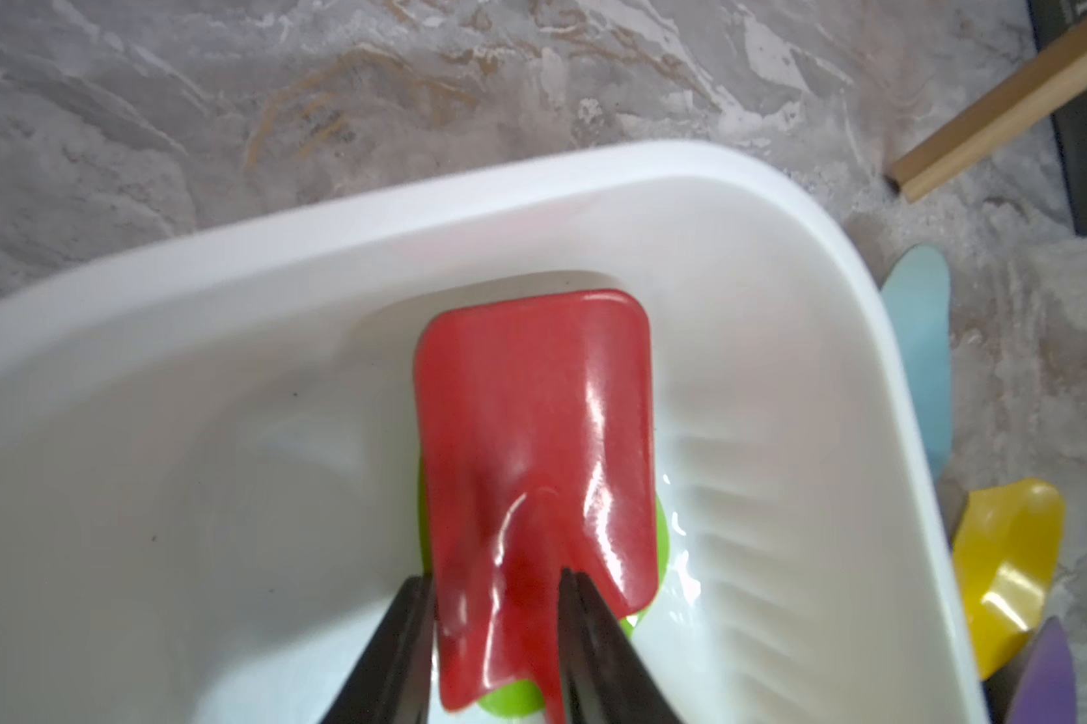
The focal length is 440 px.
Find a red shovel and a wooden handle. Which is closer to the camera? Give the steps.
Red shovel: at (530, 370), depth ≈ 9.8 cm
Wooden handle: at (960, 147), depth ≈ 16.1 cm
Comparison: 9.8 < 16.1
Closer to the camera: red shovel
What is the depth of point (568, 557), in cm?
10.1
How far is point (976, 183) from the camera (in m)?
0.208
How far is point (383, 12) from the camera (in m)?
0.119
